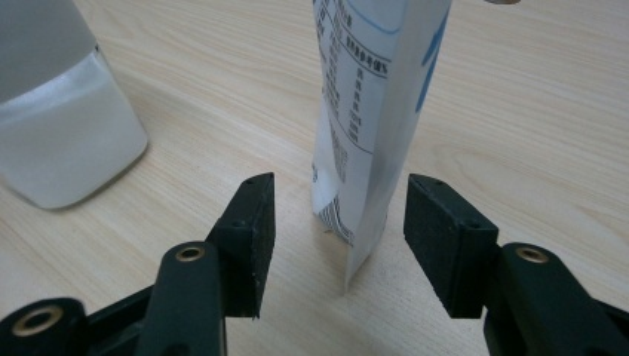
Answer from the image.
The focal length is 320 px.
How much deeper does the surface at (610, 120) sit in the image than the surface at (174, 174)? Tell me briefly.
Around 2.9 centimeters deeper.
How much deeper does the surface at (534, 40) sit in the image than the surface at (362, 100)? Tell me briefly.
Around 21.1 centimeters deeper.
How much deeper does the surface at (413, 232) sit in the image than the surface at (512, 255)? Tell me briefly.
Around 3.2 centimeters deeper.
Tell me the distance from the viewpoint to the surface at (42, 189). Tell me briefly.
About 15.9 centimeters.
Taking depth into account, what's the distance between the surface at (362, 100) and the surface at (42, 189)? Answer in a sentence.
That's roughly 17.1 centimeters.
